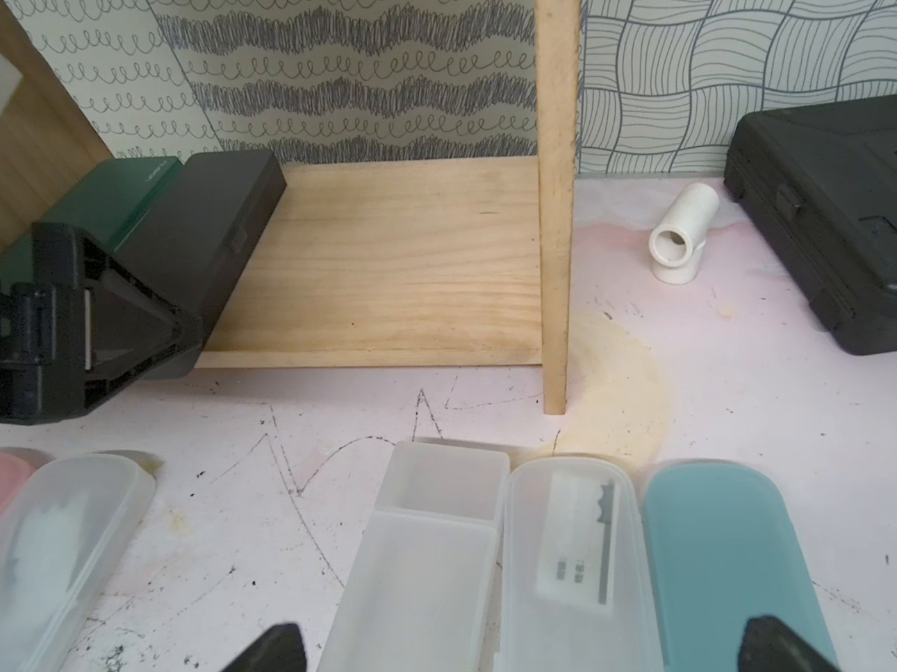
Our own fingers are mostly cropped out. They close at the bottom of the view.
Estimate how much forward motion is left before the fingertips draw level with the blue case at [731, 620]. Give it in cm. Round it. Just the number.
9
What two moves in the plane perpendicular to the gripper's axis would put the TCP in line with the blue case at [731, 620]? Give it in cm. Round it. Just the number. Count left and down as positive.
-10, 11
